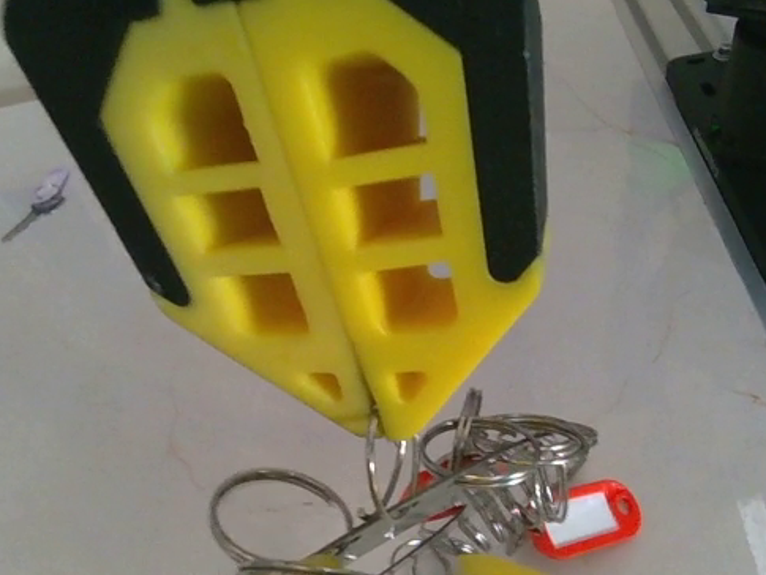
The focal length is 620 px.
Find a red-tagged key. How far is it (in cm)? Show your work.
Location: (589, 520)
Edge pixels: (542, 531), (638, 503)
Span in the image = √((638 - 542)² + (531 - 503)²) = 100 px
Physical span ≈ 3.6 cm
Distance from the camera = focal length · physical span / span in the image = 620 · 3.6 / 100 = 22.3 cm
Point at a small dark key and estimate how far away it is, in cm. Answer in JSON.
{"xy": [37, 204], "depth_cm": 46.4}
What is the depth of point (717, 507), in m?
0.219
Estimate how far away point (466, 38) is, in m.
0.056
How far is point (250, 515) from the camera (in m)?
0.256
